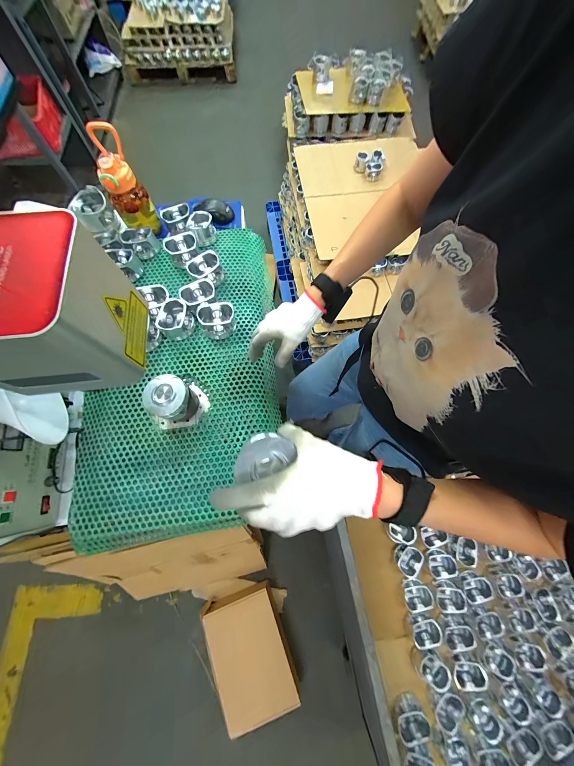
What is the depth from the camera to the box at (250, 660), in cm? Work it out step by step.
Edges: (233, 593), (267, 724)
Actual span across the line of sight ~ 48.1 cm
Span in the image = sqrt((267 - 233)**2 + (724 - 593)**2) = 135 px
Focal length ~ 250 px
Distance from the camera = focal length * actual span / span in the image = 250 * 48.1 / 135 = 89.1 cm
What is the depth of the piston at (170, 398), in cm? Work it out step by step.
Edges: (142, 401), (198, 401)
Actual span across the line of sight ~ 10.5 cm
Span in the image = 198 - 142 = 56 px
Distance from the camera = focal length * actual span / span in the image = 250 * 10.5 / 56 = 46.9 cm
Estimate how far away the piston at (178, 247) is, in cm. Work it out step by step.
Edges: (164, 238), (184, 267)
Actual span across the line of sight ~ 8.6 cm
Span in the image = sqrt((184 - 164)**2 + (267 - 238)**2) = 35 px
Distance from the camera = focal length * actual span / span in the image = 250 * 8.6 / 35 = 61.4 cm
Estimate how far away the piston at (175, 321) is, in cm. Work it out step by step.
Edges: (175, 298), (175, 340)
Actual span across the line of sight ~ 9.1 cm
Span in the image = 340 - 298 = 42 px
Distance from the camera = focal length * actual span / span in the image = 250 * 9.1 / 42 = 54.2 cm
